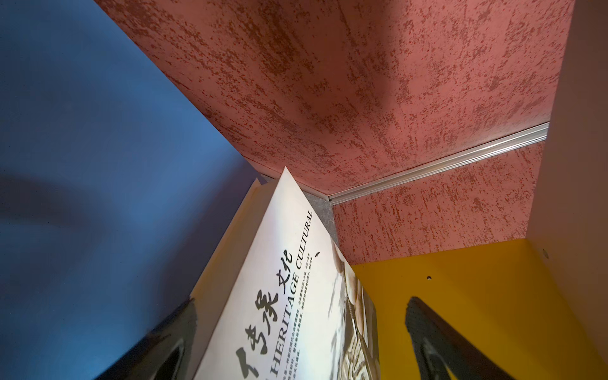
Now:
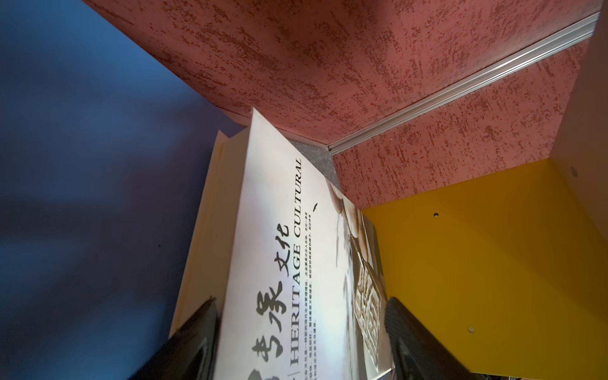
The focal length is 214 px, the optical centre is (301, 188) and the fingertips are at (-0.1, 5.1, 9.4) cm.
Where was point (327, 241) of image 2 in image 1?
[323, 288]
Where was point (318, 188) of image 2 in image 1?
[322, 241]
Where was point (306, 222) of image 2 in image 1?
[307, 262]
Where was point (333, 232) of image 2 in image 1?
[330, 284]
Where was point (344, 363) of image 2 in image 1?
out of view
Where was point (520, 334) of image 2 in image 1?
out of view
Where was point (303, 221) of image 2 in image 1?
[305, 259]
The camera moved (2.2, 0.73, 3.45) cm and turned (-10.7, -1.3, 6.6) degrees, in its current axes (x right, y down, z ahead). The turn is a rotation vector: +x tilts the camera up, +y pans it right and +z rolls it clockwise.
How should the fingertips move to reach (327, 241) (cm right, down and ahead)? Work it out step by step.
Same point in image 1: (323, 288)
Lens distortion: small
Without the rotation = (323, 288) rotated by (10.7, 1.3, -6.6) degrees = (335, 240)
Shift in x = 335 - 327 = 8 px, too small to triangulate
Estimated depth ≈ 20.5 cm
Right of the camera ≈ 2.4 cm
Down from the camera ≈ 4.7 cm
Offset = (right, down, depth) - fingertips = (2.4, 4.7, 20.5) - (-0.1, 5.1, 9.4) = (2.5, -0.4, 11.1) cm
Would closing now pinch that exact spot? no
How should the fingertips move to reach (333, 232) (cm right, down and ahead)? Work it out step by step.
Same point in image 1: (330, 284)
Lens distortion: small
Without the rotation = (330, 284) rotated by (10.7, 1.3, -6.6) degrees = (341, 236)
Shift in x = 341 - 333 = 8 px, too small to triangulate
Estimated depth ≈ 22.0 cm
Right of the camera ≈ 3.2 cm
Down from the camera ≈ 4.2 cm
Offset = (right, down, depth) - fingertips = (3.2, 4.2, 22.0) - (-0.1, 5.1, 9.4) = (3.3, -0.9, 12.6) cm
Would closing now pinch that exact spot? no
